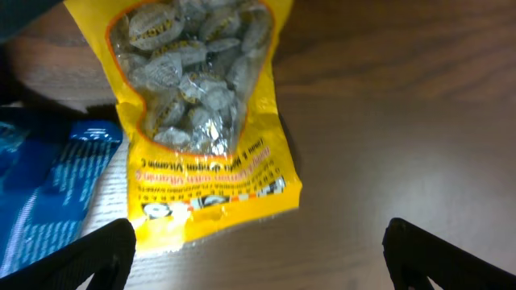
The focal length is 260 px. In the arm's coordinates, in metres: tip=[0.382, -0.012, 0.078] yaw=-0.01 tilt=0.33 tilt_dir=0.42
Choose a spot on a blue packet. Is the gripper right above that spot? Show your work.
Blue packet: at (58, 150)
Spot straight below the gripper: (224, 174)
Error right in the picture ≈ -0.082 m
Error up in the picture ≈ 0.020 m
Picture right, in the arm's axes = (cos(yaw), sin(yaw)) = (cos(-0.01), sin(-0.01)) = (1.000, -0.010)
Picture up, in the arm's axes = (-sin(yaw), cos(yaw)) = (0.010, 1.000)
Move = error right × picture right + error up × picture up = -0.082 × (1.000, -0.010) + 0.020 × (0.010, 1.000) = (-0.082, 0.021) m
Target = tip + move = (0.382, -0.012) + (-0.082, 0.021) = (0.300, 0.009) m
Distance to move = √((-0.082)² + 0.021²) = 0.085 m
Lined up (within 0.02 m)? 0.085 ≥ 0.02, so no
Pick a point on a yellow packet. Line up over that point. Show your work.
Yellow packet: at (183, 51)
Spot straight below the gripper: (224, 174)
Error right in the picture ≈ -0.019 m
Error up in the picture ≈ 0.068 m
Picture right, in the arm's axes = (cos(yaw), sin(yaw)) = (cos(-0.01), sin(-0.01)) = (1.000, -0.010)
Picture up, in the arm's axes = (-sin(yaw), cos(yaw)) = (0.010, 1.000)
Move = error right × picture right + error up × picture up = -0.019 × (1.000, -0.010) + 0.068 × (0.010, 1.000) = (-0.018, 0.068) m
Target = tip + move = (0.382, -0.012) + (-0.018, 0.068) = (0.364, 0.056) m
Distance to move = √((-0.018)² + 0.068²) = 0.070 m
Lined up to begin with (within 0.02 m)? 0.070 ≥ 0.02, so no
